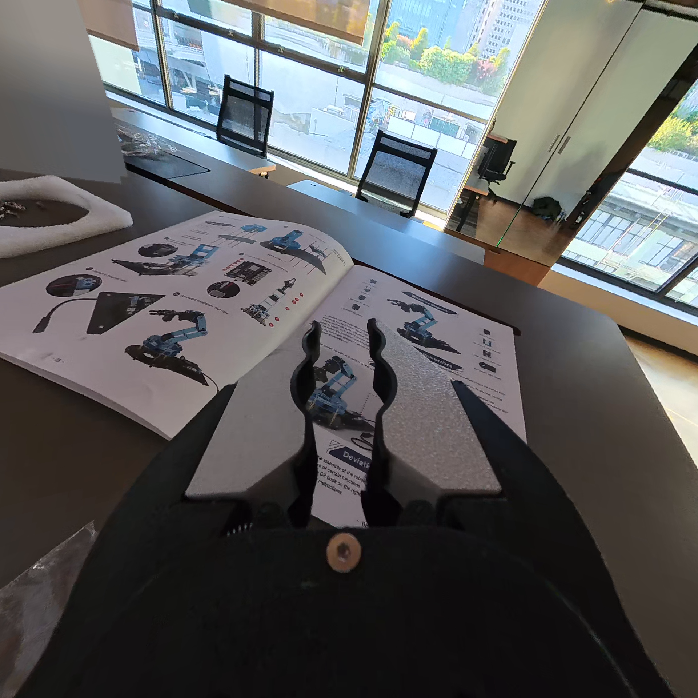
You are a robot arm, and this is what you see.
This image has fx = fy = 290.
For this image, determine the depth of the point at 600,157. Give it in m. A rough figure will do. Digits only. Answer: 2.0
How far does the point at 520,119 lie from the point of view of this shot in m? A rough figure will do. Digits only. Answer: 2.0
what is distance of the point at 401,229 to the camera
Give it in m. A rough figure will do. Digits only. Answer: 1.6
